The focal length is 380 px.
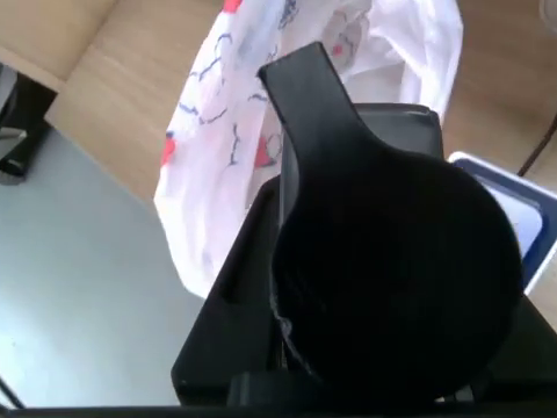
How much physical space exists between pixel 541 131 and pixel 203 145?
0.28 meters

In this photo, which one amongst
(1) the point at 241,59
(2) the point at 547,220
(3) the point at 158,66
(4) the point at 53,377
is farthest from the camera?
(4) the point at 53,377

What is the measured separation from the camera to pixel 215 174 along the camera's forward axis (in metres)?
0.36

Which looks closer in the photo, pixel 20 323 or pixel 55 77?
pixel 55 77

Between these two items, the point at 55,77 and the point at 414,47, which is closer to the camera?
the point at 414,47

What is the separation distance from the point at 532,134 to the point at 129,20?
0.55 m

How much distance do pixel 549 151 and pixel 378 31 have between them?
6.74 inches

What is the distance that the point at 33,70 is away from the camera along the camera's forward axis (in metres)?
0.59

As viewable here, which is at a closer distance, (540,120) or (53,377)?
(540,120)

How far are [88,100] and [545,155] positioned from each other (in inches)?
22.07

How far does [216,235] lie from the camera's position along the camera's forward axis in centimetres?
36.0

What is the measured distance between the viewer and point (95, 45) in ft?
1.92

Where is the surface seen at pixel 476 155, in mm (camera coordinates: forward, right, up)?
(310, 169, 46)

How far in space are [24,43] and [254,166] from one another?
418 millimetres

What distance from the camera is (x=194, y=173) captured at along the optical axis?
1.092 ft

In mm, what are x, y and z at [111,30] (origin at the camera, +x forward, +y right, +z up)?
(578, -243, 262)

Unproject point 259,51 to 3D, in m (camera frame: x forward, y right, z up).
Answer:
(0.360, -0.017, 0.148)

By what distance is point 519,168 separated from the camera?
0.962 ft

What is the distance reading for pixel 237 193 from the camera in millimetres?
384

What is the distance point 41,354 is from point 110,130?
135.6cm

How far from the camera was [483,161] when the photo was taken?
298 millimetres

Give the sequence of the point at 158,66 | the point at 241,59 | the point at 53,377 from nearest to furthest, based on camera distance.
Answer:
the point at 241,59 → the point at 158,66 → the point at 53,377

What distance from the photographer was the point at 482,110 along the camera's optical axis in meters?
0.32
